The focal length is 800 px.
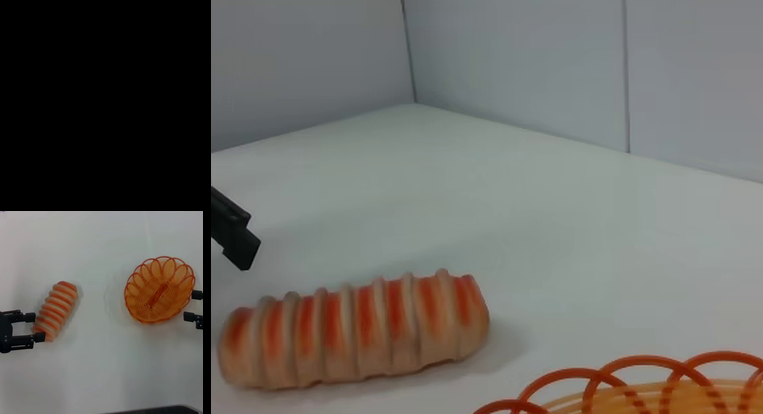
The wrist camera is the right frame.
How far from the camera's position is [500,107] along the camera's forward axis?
902mm

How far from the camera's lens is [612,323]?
456mm

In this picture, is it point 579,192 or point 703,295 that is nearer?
point 703,295

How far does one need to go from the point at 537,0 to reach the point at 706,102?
218 mm

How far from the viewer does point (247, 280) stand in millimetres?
572

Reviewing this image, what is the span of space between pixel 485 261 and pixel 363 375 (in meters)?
0.159

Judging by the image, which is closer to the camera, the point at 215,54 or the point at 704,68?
the point at 704,68

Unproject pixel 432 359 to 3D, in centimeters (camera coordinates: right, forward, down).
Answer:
(-2.9, 42.4, 8.1)

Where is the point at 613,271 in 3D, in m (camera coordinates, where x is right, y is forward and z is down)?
(0.081, 0.518, 0.042)

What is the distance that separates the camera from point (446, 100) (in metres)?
0.999

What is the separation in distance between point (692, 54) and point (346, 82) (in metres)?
0.500

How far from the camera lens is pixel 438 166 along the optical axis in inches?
30.67

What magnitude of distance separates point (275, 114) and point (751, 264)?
64.5 centimetres

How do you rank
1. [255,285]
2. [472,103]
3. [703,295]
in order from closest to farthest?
[703,295] → [255,285] → [472,103]

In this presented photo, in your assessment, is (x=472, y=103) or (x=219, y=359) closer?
(x=219, y=359)

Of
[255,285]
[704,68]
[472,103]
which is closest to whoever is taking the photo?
[255,285]

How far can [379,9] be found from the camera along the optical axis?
100.4 centimetres

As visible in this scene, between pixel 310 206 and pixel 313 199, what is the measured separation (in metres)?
0.016

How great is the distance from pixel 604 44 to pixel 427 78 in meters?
0.346

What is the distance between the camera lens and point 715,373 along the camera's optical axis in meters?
0.400

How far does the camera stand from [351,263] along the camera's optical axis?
0.580 meters

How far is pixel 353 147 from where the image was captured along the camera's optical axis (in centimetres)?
88.6

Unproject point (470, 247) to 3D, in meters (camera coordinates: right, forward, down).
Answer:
(-0.013, 0.582, 0.029)
